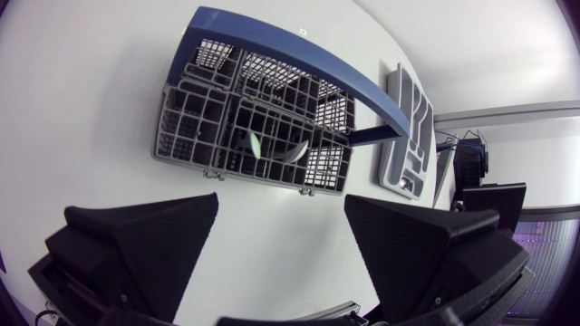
Find which of the point at x=312, y=269 and the point at x=374, y=304 lies farther from the camera. Tell me briefly.
Answer: The more distant is the point at x=374, y=304.
Let me know whether the point at x=372, y=195 is farther from the camera than 70 cm.
Answer: no
how far away is the point at x=374, y=304 from the point at x=111, y=80
[cm] Tell me briefly.
Answer: Estimated: 89.4 cm.
